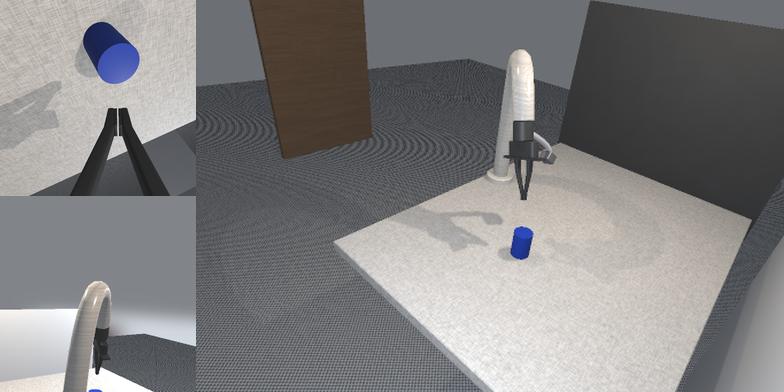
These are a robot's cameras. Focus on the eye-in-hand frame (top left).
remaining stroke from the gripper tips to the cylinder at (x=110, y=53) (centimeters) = 7.5
